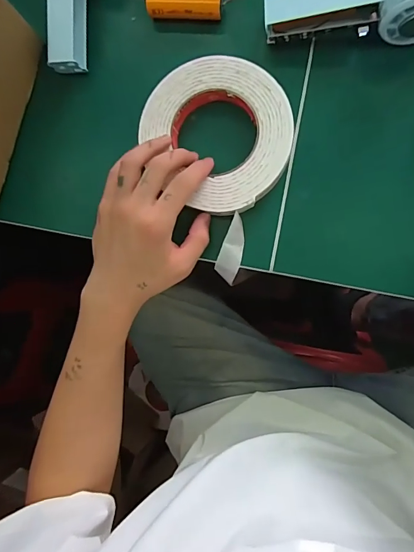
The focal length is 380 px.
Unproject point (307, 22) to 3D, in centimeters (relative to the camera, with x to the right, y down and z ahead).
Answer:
(8.8, -22.3, 32.0)

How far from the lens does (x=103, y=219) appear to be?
33.8 centimetres

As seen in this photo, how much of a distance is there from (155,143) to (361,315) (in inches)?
26.41

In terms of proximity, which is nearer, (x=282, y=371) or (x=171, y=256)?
(x=171, y=256)

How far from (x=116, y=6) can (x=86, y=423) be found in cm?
41.1

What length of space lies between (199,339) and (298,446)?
0.220 meters

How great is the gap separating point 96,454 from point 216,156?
31.9 cm

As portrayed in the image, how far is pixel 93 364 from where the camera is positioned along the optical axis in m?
0.358

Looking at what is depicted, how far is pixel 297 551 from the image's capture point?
273 millimetres

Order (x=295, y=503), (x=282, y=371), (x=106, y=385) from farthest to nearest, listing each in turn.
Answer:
(x=282, y=371) → (x=106, y=385) → (x=295, y=503)

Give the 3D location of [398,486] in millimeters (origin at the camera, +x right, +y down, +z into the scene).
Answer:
(206, 225, 416)

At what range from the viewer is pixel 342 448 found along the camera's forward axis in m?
0.418

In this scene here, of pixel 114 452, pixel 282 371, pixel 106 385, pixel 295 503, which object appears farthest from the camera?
pixel 282 371

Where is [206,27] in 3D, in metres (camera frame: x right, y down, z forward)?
(-0.001, -0.244, 0.359)

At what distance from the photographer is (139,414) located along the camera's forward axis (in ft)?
2.816

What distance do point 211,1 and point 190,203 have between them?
0.188 meters

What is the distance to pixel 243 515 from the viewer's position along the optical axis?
31.0cm

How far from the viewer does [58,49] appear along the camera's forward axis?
35.0 cm

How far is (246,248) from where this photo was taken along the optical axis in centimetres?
35.0

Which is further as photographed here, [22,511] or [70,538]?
[22,511]

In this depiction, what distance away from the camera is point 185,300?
58.4 centimetres

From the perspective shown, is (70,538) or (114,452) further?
(114,452)

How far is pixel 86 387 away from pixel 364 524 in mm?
277
